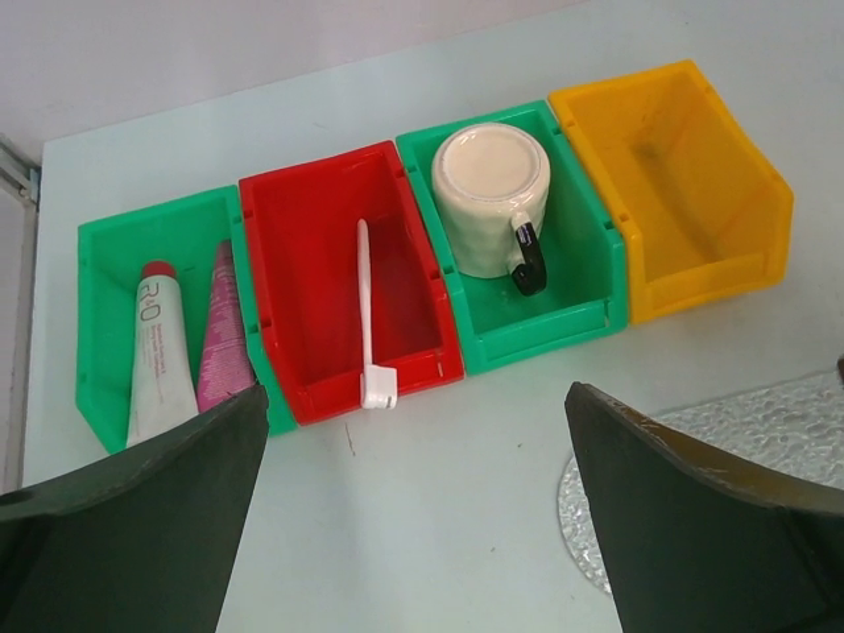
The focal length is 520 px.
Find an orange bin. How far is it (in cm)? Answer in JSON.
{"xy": [699, 205], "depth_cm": 42.7}
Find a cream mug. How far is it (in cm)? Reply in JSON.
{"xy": [491, 172], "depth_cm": 36.5}
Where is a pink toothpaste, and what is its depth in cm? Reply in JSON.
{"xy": [227, 375], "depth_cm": 36.0}
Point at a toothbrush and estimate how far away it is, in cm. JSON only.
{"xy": [379, 381], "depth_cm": 34.0}
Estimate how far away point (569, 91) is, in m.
0.396
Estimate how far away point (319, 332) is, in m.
0.417
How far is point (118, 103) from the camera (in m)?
0.512
